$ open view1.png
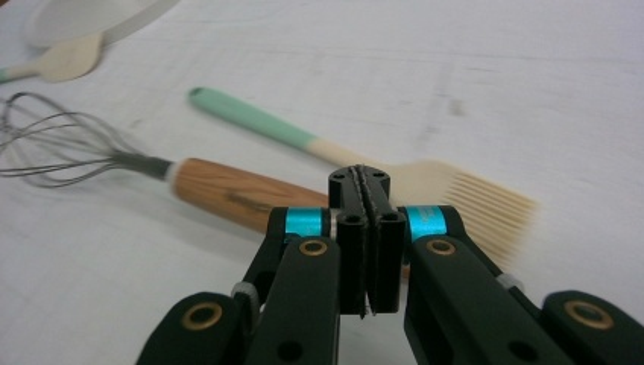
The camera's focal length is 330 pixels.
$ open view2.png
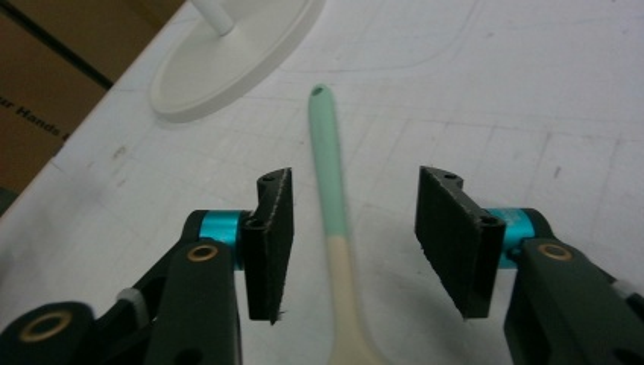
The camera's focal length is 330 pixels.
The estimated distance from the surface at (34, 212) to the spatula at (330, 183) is 37.8 centimetres.
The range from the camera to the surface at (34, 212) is 36.0 centimetres.
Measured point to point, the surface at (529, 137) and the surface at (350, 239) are 8.1 centimetres apart.
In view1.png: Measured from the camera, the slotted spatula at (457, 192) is 12.8 centimetres away.
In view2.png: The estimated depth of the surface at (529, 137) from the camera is 12.6 centimetres.
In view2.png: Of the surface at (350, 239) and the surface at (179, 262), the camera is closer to the surface at (179, 262).
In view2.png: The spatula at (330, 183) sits 16.4 centimetres from the camera.
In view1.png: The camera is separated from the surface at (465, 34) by 18.5 centimetres.
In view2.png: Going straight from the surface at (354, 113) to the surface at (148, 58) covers 39.9 centimetres.
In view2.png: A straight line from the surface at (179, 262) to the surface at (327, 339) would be 7.9 centimetres long.
